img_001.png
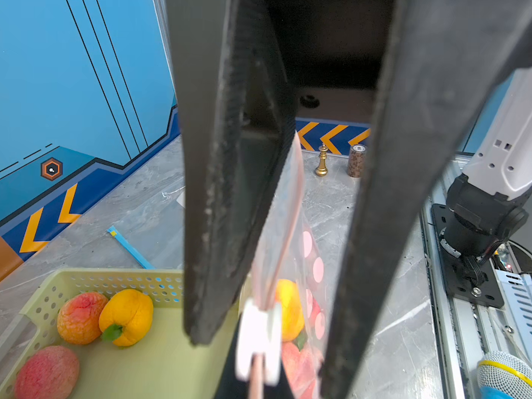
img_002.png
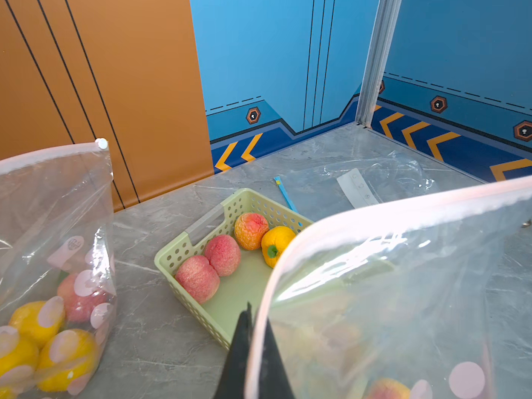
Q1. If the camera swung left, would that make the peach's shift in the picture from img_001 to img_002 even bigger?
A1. yes

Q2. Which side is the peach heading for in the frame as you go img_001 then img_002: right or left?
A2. right

